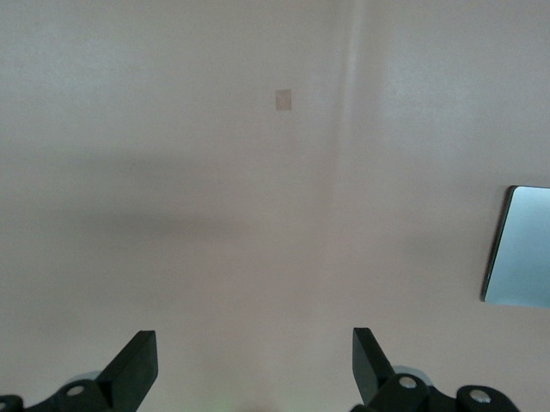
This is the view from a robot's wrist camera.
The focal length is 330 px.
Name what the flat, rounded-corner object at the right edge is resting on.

a pale, smooth surface

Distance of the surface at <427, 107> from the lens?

50.1 centimetres, roughly.

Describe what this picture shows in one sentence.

Two black gripper fingers reach in from the bottom over a pale, mostly empty surface with a small brownish square mark near the top and part of a flat, silvery-blue object with rounded corners at the right edge.

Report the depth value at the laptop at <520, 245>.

Estimated at 55.3 centimetres.

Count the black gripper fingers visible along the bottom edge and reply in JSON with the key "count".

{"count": 2}

